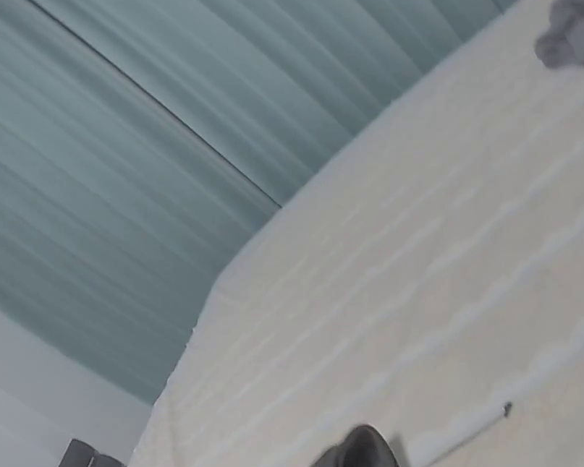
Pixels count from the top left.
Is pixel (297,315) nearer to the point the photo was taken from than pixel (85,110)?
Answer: Yep
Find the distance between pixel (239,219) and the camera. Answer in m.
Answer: 1.73m
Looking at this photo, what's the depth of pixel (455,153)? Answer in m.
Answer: 0.46m
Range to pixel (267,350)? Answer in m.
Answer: 0.49m
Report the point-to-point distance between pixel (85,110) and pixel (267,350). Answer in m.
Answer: 1.58m
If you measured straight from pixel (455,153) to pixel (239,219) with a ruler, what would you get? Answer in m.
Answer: 1.34m
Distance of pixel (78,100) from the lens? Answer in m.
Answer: 1.60m
